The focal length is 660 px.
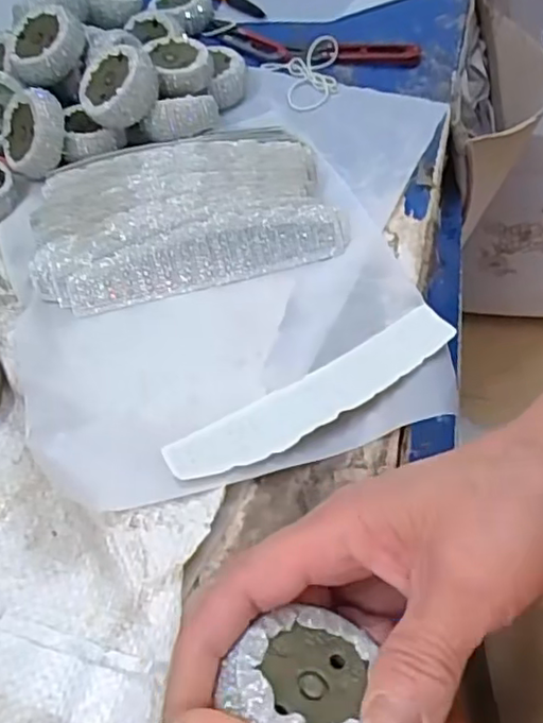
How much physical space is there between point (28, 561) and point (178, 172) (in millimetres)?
232

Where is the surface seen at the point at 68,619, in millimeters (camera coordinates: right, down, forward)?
(-86, 109, 277)

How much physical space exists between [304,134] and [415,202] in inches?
3.82

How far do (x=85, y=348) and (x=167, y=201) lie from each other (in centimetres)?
10.0

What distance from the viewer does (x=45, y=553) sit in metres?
0.298

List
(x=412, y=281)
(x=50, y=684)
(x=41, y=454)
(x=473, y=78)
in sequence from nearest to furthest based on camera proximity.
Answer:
(x=50, y=684) < (x=41, y=454) < (x=412, y=281) < (x=473, y=78)

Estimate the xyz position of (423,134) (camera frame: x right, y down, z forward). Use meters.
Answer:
(0.105, -0.156, 0.450)

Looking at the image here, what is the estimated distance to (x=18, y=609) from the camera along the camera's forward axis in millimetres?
279

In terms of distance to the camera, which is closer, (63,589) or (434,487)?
(434,487)

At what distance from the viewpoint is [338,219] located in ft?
1.287

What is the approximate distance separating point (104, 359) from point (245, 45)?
318mm

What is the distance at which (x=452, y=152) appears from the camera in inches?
19.82

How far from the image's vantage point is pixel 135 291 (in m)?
0.382

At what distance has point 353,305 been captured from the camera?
0.369m

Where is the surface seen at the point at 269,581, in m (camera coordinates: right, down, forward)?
(0.000, 0.067, 0.199)

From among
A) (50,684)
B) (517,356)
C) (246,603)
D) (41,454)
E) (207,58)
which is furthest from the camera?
(517,356)

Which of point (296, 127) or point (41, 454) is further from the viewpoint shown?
point (296, 127)

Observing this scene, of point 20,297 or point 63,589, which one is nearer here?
point 63,589

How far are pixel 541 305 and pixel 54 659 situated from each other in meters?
1.055

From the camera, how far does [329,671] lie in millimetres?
200

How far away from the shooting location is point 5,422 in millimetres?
343

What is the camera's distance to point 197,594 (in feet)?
0.928

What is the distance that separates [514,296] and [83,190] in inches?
35.25
